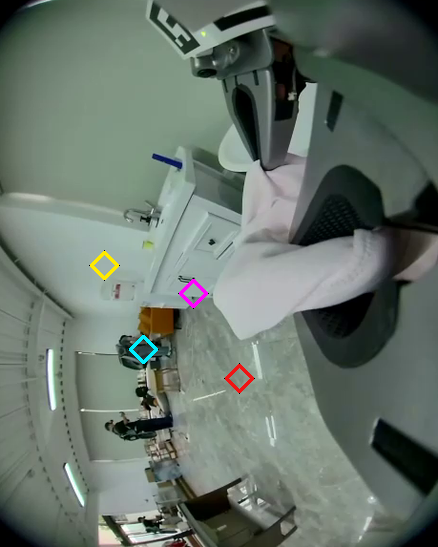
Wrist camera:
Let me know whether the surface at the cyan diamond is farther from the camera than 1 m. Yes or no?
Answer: Yes
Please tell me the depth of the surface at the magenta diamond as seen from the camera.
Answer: About 1.35 m
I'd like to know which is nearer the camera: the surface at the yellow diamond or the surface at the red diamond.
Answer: The surface at the red diamond
